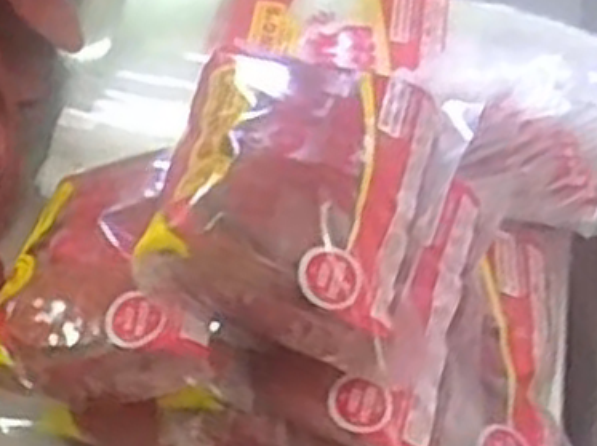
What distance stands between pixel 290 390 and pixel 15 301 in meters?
0.103

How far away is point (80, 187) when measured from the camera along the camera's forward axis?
0.455 metres

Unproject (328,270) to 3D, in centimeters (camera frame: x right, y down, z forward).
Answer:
(1.0, 1.6, 38.7)

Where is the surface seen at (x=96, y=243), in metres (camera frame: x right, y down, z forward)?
(-0.074, 0.008, 0.420)

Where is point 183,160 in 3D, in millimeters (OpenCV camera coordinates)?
(-43, -23, 427)

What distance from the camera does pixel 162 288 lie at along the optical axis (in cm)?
38.6

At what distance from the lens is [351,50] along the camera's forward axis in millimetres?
593

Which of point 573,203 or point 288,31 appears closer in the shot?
point 573,203

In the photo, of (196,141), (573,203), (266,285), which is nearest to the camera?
(266,285)

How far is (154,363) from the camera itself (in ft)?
1.280

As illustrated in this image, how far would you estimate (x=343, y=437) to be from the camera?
0.399m

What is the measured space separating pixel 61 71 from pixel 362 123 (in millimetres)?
206

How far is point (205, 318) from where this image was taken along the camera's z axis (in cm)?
39.0

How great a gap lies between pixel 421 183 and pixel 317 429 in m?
0.102

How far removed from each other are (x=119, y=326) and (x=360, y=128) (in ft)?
0.371

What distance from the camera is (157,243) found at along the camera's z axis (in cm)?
38.2

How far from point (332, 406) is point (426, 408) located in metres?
0.033

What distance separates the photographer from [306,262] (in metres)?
0.387

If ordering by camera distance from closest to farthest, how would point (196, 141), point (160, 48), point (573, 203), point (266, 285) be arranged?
1. point (266, 285)
2. point (196, 141)
3. point (573, 203)
4. point (160, 48)

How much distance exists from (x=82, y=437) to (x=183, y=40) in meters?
0.222

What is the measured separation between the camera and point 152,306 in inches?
15.44

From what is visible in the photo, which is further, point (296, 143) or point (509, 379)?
point (509, 379)
